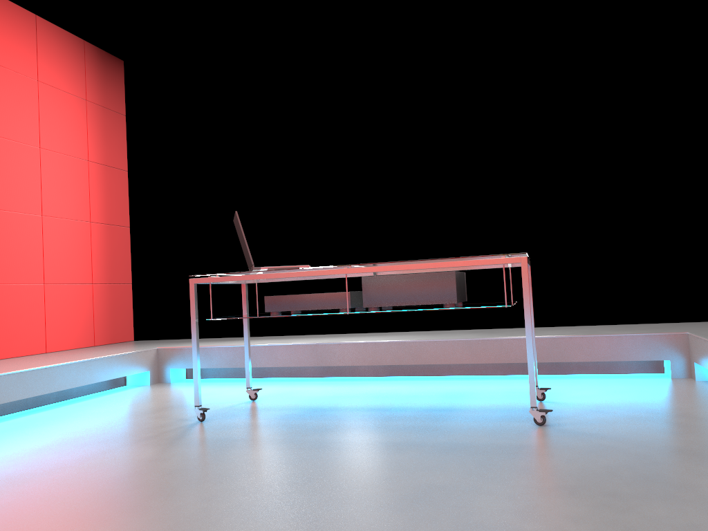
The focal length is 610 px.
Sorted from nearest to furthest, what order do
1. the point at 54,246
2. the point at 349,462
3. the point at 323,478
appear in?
the point at 323,478 → the point at 349,462 → the point at 54,246

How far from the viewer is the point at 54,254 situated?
4.57 meters

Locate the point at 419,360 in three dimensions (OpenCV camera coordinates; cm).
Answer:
(41, 59, 381)

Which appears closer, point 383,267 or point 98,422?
point 383,267

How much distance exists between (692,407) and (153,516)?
2.21 m

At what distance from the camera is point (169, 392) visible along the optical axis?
3.89 meters

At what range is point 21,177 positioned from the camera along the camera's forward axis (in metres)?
4.31

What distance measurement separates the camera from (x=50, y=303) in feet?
14.7

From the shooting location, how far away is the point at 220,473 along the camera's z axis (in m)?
2.01

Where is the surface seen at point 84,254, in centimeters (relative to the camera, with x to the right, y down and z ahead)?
(-214, -8, 486)

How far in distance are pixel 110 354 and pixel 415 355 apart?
199cm

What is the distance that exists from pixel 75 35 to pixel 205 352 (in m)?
2.82

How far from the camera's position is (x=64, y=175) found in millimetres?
4714

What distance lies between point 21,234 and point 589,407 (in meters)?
3.81

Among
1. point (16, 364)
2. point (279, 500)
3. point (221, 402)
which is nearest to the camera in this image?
point (279, 500)

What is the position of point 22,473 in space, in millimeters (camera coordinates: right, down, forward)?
(-1150, 723, 2126)

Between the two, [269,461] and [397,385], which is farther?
[397,385]

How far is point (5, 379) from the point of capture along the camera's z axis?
3.14 metres

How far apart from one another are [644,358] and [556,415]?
1132 millimetres

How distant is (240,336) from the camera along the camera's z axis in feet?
16.6

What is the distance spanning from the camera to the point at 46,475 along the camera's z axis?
6.86ft

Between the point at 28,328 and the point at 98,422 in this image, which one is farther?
the point at 28,328

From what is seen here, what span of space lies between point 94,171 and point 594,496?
4610mm
